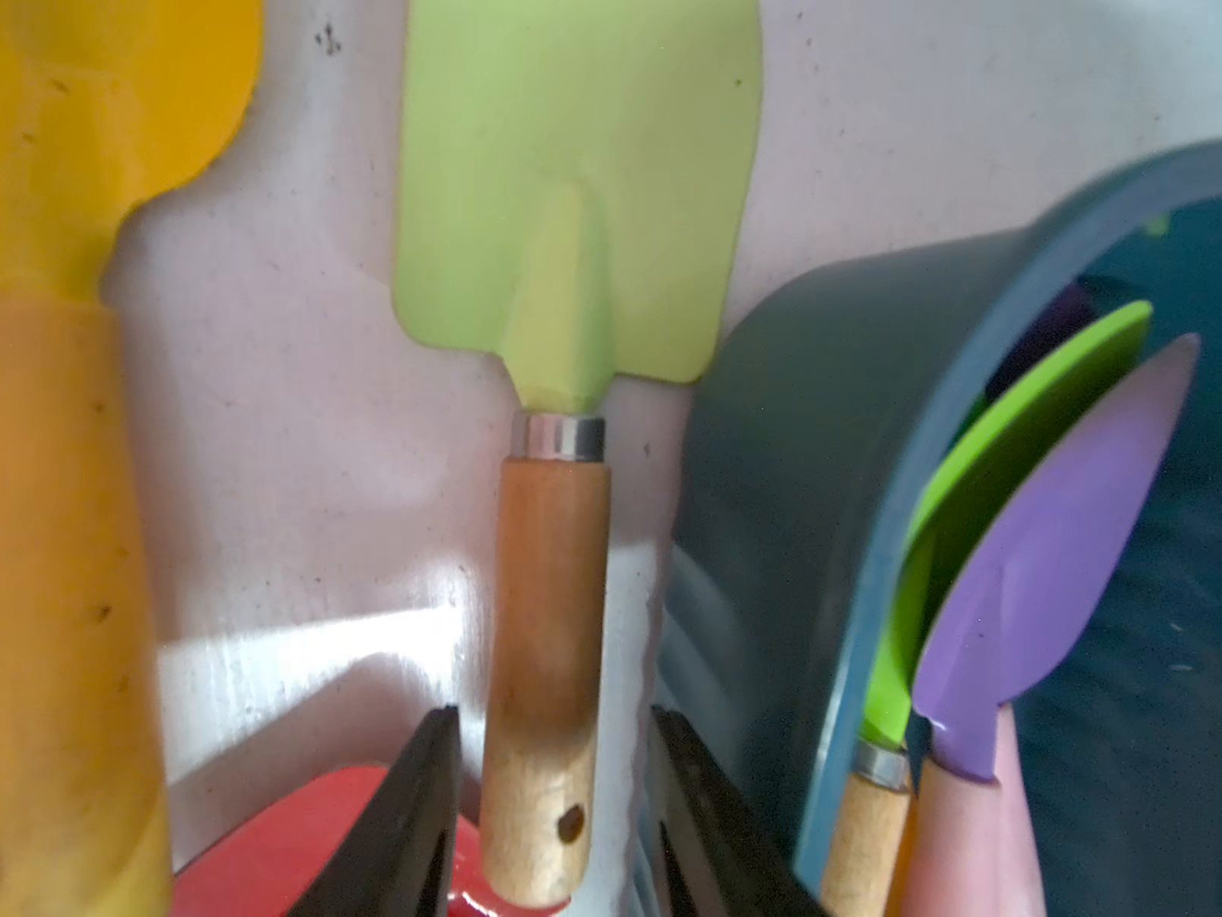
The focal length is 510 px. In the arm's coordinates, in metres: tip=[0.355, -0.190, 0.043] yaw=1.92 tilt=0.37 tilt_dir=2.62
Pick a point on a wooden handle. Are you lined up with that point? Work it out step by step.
Wooden handle: at (549, 602)
Where the gripper would land: (548, 737)
Gap right in the image: about 0.002 m
Gap up in the image: about 0.024 m
Image right, in the arm's axes = (cos(yaw), sin(yaw)) = (cos(1.92), sin(1.92)) = (-0.342, 0.940)
Image up, in the arm's axes = (-sin(yaw), cos(yaw)) = (-0.940, -0.342)
Move = gap right * image right + gap up * image up = 0.002 * (-0.342, 0.940) + 0.024 * (-0.940, -0.342) = (-0.023, -0.006) m
New position = tip + move = (0.355, -0.190) + (-0.023, -0.006) = (0.332, -0.196) m
Length of the move = sqrt((-0.023)^2 + (-0.006)^2) = 0.024 m
Lined up (within 0.02 m)? 0.024 >= 0.02, so no
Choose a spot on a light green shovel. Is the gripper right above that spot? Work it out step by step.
Light green shovel: at (577, 198)
Where the gripper would land: (548, 737)
Gap right in the image: about 0.014 m
Gap up in the image: about 0.094 m
Image right, in the arm's axes = (cos(yaw), sin(yaw)) = (cos(1.92), sin(1.92)) = (-0.342, 0.940)
Image up, in the arm's axes = (-sin(yaw), cos(yaw)) = (-0.940, -0.342)
Move = gap right * image right + gap up * image up = 0.014 * (-0.342, 0.940) + 0.094 * (-0.940, -0.342) = (-0.093, -0.019) m
New position = tip + move = (0.355, -0.190) + (-0.093, -0.019) = (0.262, -0.209) m
Length of the move = sqrt((-0.093)^2 + (-0.019)^2) = 0.095 m
Lined up (within 0.02 m)? 0.095 >= 0.02, so no
